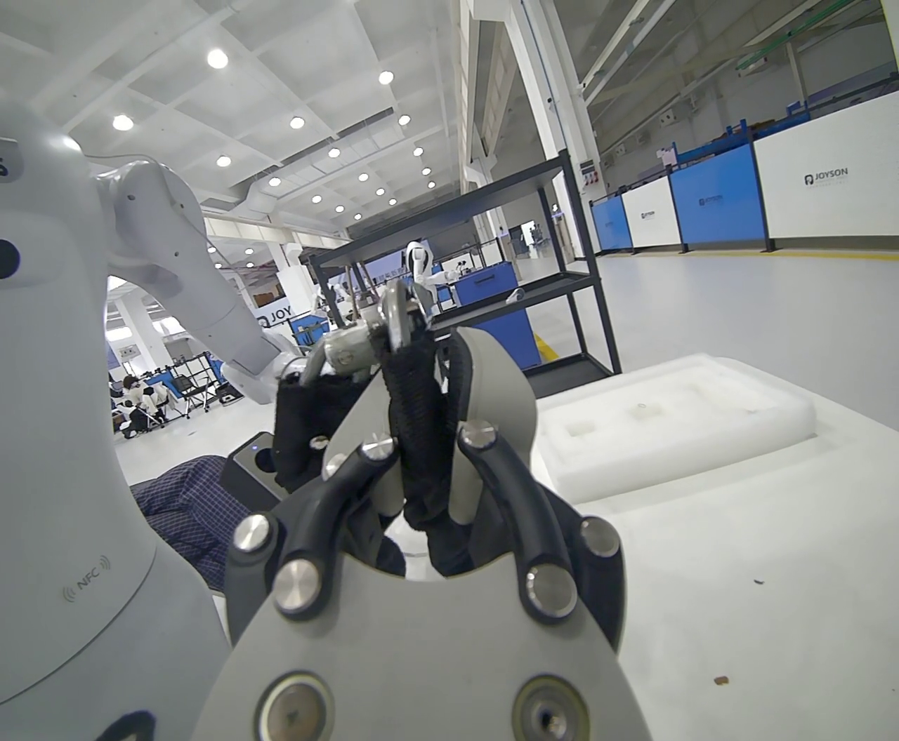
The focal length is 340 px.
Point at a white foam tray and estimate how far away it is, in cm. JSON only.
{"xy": [691, 415], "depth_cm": 41.0}
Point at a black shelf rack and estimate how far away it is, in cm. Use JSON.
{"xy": [563, 374], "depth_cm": 121.5}
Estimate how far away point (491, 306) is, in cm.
118.9
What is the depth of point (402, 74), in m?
4.95
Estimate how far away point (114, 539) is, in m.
0.25
